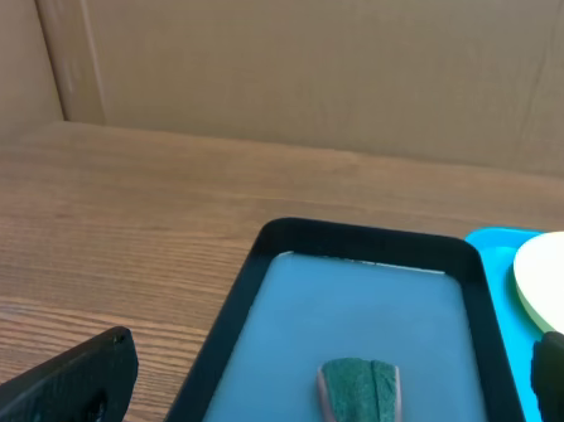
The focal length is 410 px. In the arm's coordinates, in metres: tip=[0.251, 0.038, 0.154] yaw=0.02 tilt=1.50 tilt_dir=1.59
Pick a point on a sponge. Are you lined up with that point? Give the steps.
Sponge: at (360, 393)
Spot straight below the gripper: below the image
Error right in the image ≈ 0.024 m
Error up in the image ≈ 0.085 m
Image right, in the arm's axes = (cos(yaw), sin(yaw)) = (cos(0.02), sin(0.02)) = (1.000, 0.020)
Image up, in the arm's axes = (-sin(yaw), cos(yaw)) = (-0.020, 1.000)
Move = error right × image right + error up × image up = 0.024 × (1.000, 0.020) + 0.085 × (-0.020, 1.000) = (0.022, 0.085) m
Target = tip + move = (0.251, 0.038) + (0.022, 0.085) = (0.273, 0.123) m
Distance to move = √(0.022² + 0.085²) = 0.088 m
Lined up (within 0.02 m)? 0.088 ≥ 0.02, so no
